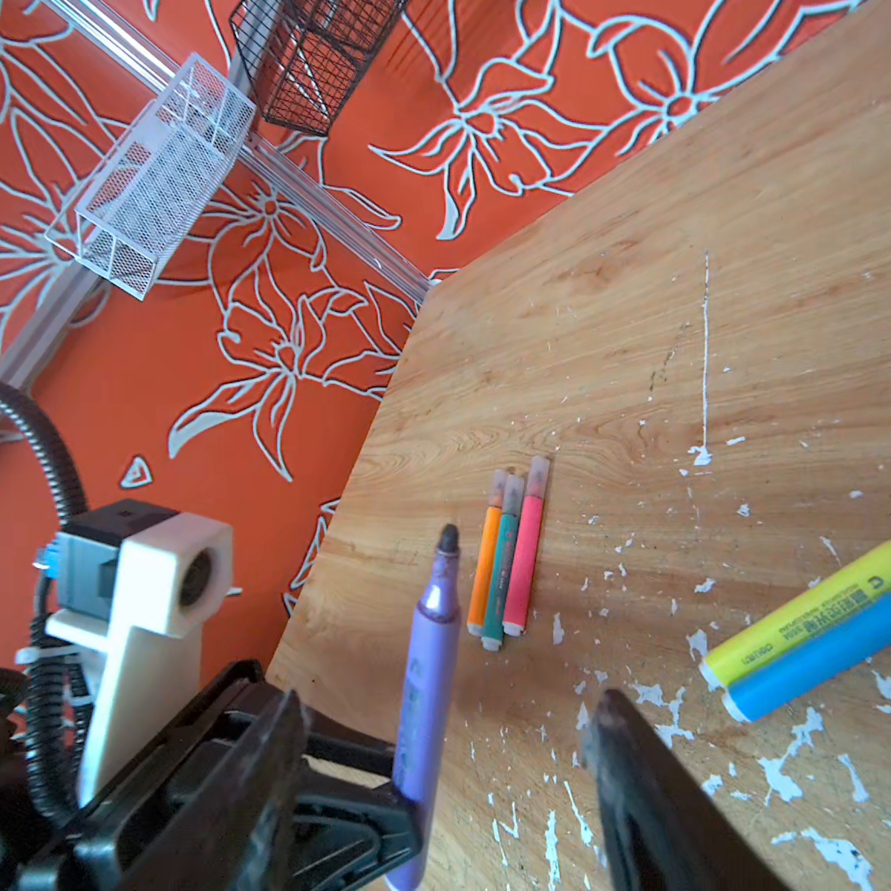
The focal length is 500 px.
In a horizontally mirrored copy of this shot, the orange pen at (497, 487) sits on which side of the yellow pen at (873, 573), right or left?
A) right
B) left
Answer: A
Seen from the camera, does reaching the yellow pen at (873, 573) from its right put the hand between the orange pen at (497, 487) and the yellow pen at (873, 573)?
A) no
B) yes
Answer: A
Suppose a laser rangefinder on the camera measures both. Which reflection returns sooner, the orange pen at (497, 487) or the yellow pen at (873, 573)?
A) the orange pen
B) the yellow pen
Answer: B
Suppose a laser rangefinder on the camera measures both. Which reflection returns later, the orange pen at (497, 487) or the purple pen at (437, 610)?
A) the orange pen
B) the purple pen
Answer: A
